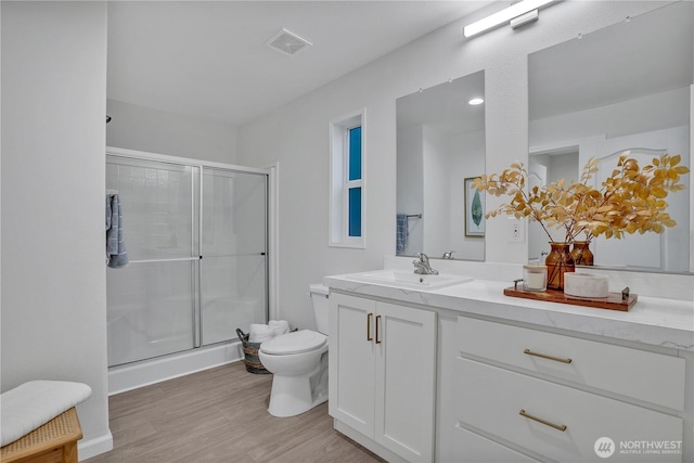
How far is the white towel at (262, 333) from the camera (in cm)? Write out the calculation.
Opposite edges: (249, 333), (273, 333)
Real size ≈ 21.0 cm
Apparent size = 273 - 249 = 24 px
Focal length ≈ 340 px
Distance from the camera = focal length × real size / apparent size = 340 × 21.0 / 24 = 297.5 cm
